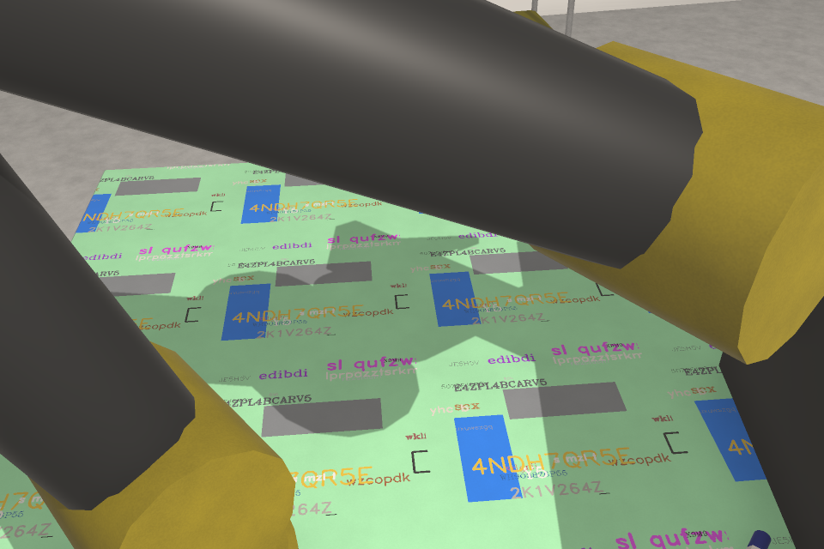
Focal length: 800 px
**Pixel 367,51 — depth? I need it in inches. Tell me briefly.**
Close to 7.3 inches.

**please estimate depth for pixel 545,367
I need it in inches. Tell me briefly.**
It's 20.8 inches away.

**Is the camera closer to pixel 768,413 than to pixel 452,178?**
no

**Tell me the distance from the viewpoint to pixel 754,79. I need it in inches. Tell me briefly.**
118.9 inches.

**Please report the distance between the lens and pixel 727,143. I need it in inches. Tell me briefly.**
It's 9.0 inches away.

